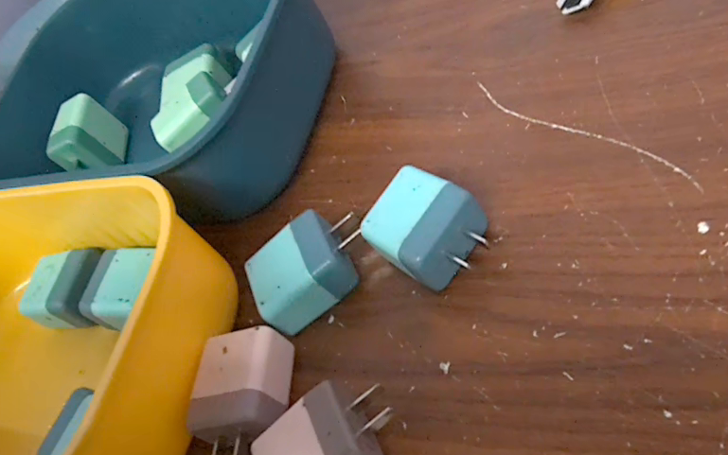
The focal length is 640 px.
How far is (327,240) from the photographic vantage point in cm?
33.6

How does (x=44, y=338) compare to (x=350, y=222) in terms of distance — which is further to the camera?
(x=44, y=338)

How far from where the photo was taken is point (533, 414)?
0.826 ft

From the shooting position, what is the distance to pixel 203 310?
33.7 centimetres

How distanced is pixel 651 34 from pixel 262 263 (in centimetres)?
23.4

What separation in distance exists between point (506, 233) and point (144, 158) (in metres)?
0.31

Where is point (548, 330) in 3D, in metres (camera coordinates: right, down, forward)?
(0.083, 0.043, 0.270)

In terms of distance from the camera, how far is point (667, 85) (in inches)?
12.22

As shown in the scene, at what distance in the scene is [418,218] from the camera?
0.999 ft

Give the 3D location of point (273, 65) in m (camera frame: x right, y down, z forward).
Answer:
(-0.047, -0.082, 0.385)

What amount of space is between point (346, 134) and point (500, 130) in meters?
0.11

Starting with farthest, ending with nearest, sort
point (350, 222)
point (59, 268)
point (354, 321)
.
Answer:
point (59, 268) → point (350, 222) → point (354, 321)

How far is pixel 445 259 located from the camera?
0.992 feet

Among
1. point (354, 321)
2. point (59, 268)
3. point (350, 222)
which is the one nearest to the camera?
point (354, 321)

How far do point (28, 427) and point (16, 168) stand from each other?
0.18 m

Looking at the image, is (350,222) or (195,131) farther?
(195,131)

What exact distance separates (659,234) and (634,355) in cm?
5.5

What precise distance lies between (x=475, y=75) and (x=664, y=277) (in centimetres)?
18.2

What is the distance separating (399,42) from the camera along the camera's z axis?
1.490 ft

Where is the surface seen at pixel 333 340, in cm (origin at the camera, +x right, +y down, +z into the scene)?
(-1.3, 5.6, 33.2)

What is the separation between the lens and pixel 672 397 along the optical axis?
225 millimetres

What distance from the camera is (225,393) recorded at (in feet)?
1.01
